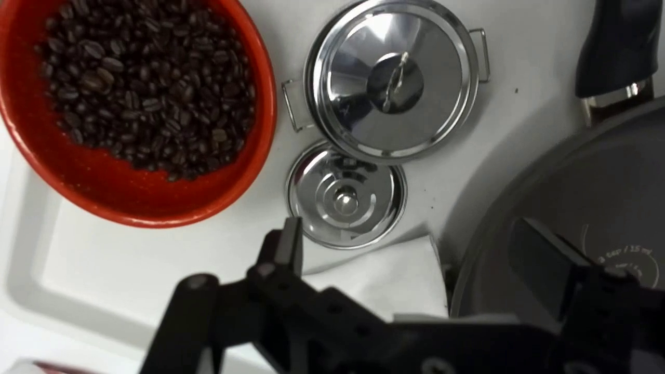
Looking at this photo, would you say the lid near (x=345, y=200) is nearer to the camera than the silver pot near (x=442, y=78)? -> no
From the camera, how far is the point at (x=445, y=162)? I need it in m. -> It's 0.280 meters away.
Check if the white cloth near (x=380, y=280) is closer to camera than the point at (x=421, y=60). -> no
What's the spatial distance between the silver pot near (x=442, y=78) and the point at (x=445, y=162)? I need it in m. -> Looks like 0.074 meters.
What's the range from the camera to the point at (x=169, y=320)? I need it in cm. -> It's about 9.3 centimeters away.
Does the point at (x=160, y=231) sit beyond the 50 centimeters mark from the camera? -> no
